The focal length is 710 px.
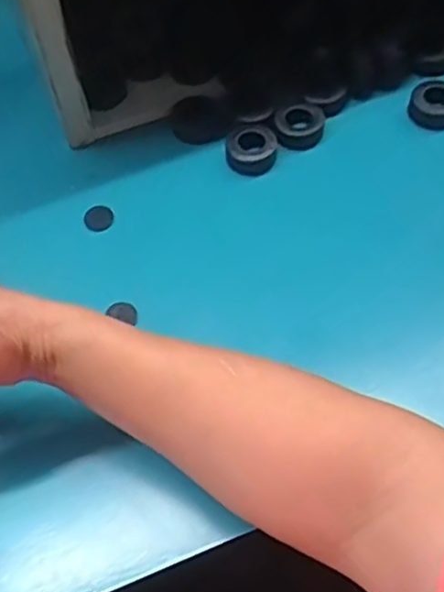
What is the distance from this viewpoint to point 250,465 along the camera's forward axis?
1.132ft

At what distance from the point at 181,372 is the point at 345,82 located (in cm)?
32.7

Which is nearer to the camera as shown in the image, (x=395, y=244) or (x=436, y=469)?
(x=436, y=469)

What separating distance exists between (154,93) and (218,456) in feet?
1.14

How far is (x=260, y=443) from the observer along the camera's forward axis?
1.126ft

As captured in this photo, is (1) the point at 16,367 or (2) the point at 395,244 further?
(2) the point at 395,244

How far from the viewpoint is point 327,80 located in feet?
1.96

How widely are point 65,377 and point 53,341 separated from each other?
0.02 metres

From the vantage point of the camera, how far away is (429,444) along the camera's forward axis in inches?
13.41

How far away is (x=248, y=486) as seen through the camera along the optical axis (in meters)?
0.35

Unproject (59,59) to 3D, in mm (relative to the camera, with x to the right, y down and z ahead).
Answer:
(-114, -162, 509)

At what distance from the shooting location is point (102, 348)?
360mm

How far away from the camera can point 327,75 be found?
59.7 centimetres

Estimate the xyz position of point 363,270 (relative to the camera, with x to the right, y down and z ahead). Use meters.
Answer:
(0.151, -0.024, 0.779)

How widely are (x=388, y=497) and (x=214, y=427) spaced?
0.290ft

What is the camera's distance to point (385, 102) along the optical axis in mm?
579

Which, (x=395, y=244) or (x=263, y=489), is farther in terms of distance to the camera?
(x=395, y=244)

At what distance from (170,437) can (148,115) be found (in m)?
0.32

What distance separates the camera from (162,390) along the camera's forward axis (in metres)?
0.35

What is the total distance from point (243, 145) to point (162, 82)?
102mm

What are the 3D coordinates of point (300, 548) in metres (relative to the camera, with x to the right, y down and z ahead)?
(0.041, 0.131, 0.357)
